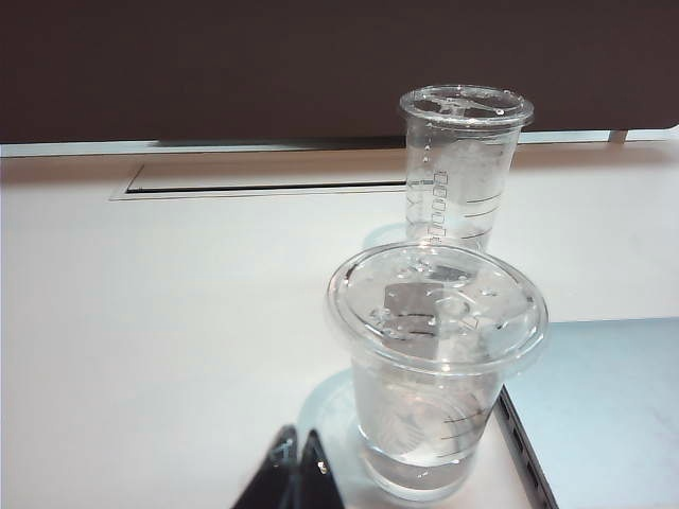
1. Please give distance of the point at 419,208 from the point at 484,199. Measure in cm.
5.0cm
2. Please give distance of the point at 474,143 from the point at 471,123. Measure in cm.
1.6cm
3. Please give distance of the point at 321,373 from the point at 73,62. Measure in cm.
54.4cm
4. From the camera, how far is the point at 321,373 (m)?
0.325m
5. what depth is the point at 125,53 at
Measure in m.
0.610m
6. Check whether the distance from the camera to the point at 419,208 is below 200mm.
No
